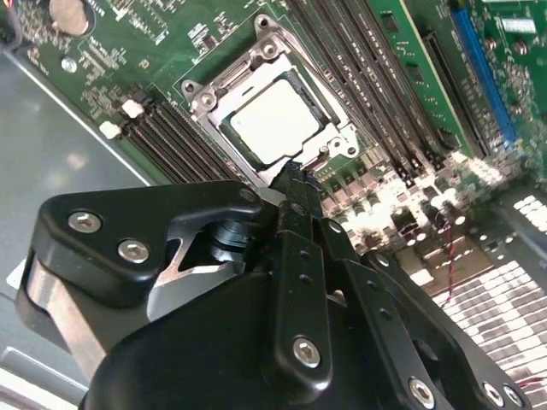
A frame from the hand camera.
Input: Work out how far the cpu cover at (339, 141) is from the surface at (447, 366). Answer in meters.
Output: 0.150
Input: What's the range from the camera to the surface at (318, 364), in meters?
Output: 0.062
Input: Do you think the cpu cover at (339, 141) or the surface at (447, 366) is closer to the camera?
Output: surface at (447, 366)
